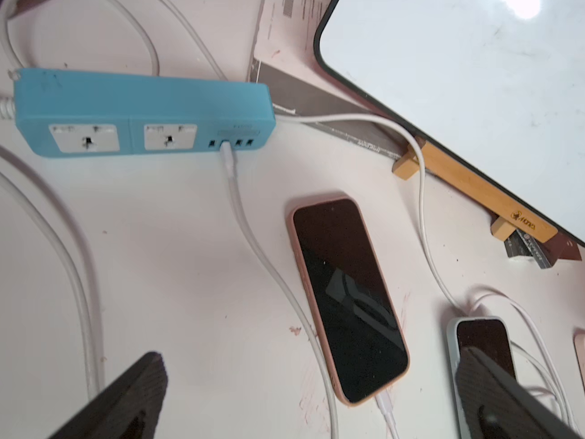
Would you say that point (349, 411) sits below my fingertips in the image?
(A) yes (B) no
(A) yes
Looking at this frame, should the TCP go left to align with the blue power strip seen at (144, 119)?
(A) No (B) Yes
(B) Yes
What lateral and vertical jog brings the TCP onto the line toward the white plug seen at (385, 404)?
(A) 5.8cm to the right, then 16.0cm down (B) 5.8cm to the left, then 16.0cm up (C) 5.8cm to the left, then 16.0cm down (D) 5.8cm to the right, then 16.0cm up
(A) 5.8cm to the right, then 16.0cm down
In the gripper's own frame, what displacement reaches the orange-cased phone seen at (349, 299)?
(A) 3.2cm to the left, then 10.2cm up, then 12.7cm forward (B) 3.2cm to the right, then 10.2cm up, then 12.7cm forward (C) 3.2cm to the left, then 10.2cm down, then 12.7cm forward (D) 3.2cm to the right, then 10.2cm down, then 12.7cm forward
(D) 3.2cm to the right, then 10.2cm down, then 12.7cm forward
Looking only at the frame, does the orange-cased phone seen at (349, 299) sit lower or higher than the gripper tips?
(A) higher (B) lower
(A) higher
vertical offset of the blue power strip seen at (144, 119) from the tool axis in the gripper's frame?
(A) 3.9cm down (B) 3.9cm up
(B) 3.9cm up
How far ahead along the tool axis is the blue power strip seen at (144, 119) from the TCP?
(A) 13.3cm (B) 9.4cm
(A) 13.3cm
